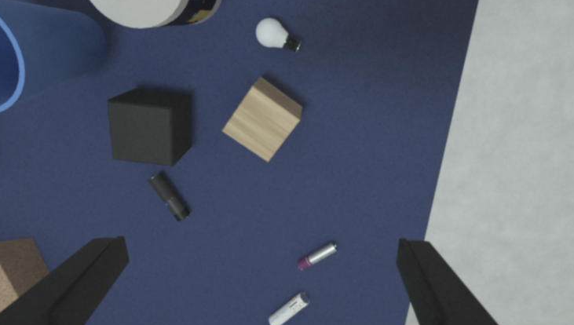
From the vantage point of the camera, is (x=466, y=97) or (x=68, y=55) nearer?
(x=68, y=55)

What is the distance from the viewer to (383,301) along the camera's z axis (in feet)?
1.267

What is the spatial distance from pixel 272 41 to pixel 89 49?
0.139 meters

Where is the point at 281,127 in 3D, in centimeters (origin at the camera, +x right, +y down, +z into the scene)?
(-0.4, -2.7, 27.2)

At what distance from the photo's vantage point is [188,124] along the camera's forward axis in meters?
0.312

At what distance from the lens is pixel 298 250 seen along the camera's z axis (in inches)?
14.48

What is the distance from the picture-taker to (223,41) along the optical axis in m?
0.293

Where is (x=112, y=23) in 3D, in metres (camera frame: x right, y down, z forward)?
(-0.142, -0.114, 0.294)

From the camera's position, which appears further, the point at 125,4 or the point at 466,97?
the point at 466,97

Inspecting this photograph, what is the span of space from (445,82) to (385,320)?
0.268 metres

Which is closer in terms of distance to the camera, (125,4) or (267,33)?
(125,4)

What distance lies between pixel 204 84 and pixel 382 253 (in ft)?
0.790

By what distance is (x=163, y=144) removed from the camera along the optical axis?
27.9 cm

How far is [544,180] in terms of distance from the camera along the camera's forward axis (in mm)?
1036

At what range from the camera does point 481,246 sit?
44.94 inches

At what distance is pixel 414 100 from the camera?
29.9 cm

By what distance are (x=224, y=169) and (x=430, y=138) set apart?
0.630 ft
